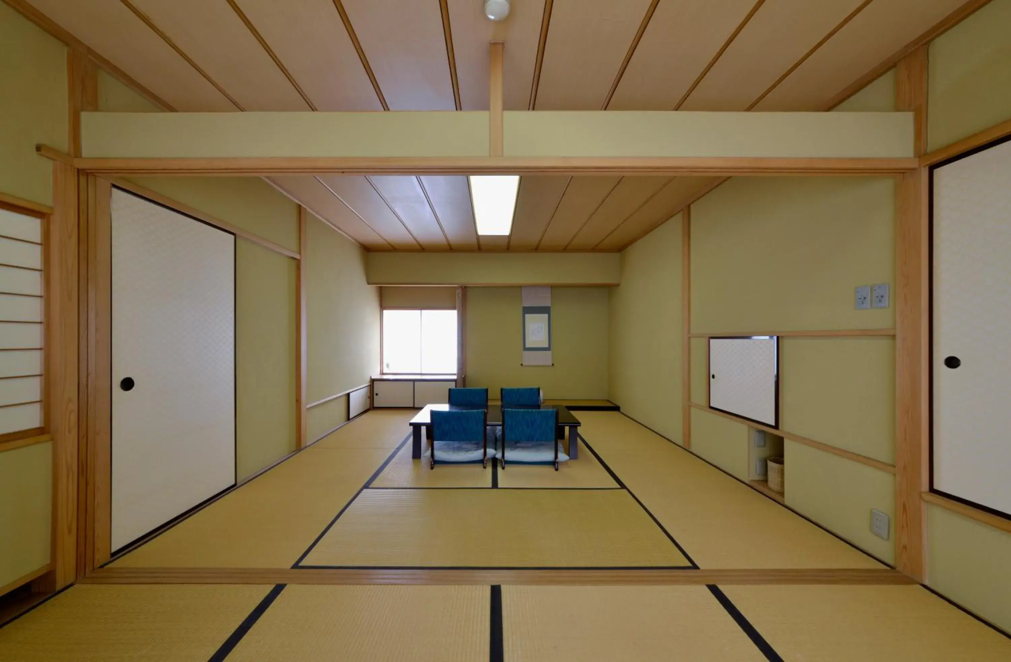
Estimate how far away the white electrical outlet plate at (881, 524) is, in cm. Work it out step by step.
Edges: (879, 510), (879, 537)
Actual size ≈ 15.4 cm
Size in the image = 537 − 510 = 27 px
Focal length ≈ 390 px
Depth = focal length × actual size ÷ size in the image = 390 × 15.4 ÷ 27 = 222.4 cm
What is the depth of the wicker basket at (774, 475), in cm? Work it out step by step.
Edges: (776, 457), (776, 492)
Actual size ≈ 27.8 cm
Size in the image = 492 − 457 = 35 px
Depth = focal length × actual size ÷ size in the image = 390 × 27.8 ÷ 35 = 309.8 cm
